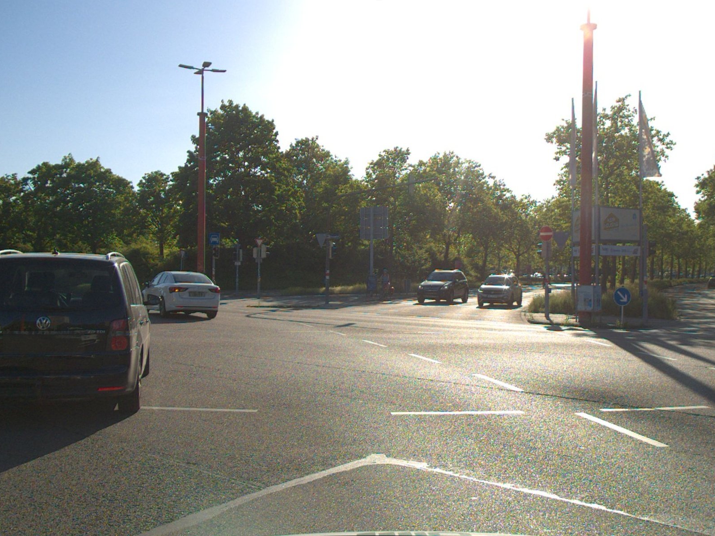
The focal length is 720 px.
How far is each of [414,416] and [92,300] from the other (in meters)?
3.32

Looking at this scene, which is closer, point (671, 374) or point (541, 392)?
point (541, 392)

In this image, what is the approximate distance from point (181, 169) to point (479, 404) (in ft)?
178

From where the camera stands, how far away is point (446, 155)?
74282 mm

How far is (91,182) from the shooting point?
65.2m

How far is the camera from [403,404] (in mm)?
7822

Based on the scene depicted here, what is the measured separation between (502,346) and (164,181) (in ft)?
170

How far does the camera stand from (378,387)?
8828mm

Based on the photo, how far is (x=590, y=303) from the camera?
25264mm

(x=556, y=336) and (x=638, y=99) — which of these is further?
(x=638, y=99)

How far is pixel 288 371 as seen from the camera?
1020 centimetres

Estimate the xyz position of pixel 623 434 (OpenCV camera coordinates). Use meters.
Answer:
(2.43, 1.45, 6.55)

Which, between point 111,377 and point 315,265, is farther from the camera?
point 315,265

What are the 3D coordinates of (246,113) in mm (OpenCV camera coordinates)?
(-8944, -11938, 58614)

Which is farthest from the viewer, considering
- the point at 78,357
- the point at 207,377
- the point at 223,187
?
the point at 223,187

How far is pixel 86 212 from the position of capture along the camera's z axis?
6766 cm

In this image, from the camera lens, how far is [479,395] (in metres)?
8.25

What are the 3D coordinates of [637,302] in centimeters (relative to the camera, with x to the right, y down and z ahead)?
(1134, 132, 2894)

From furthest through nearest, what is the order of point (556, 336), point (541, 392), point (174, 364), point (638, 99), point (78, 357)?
point (638, 99)
point (556, 336)
point (174, 364)
point (541, 392)
point (78, 357)

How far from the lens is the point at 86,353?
644 centimetres

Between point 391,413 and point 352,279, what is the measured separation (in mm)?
59940

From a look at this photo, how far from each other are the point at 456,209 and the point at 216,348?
59.9m

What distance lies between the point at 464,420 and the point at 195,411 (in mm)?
2750
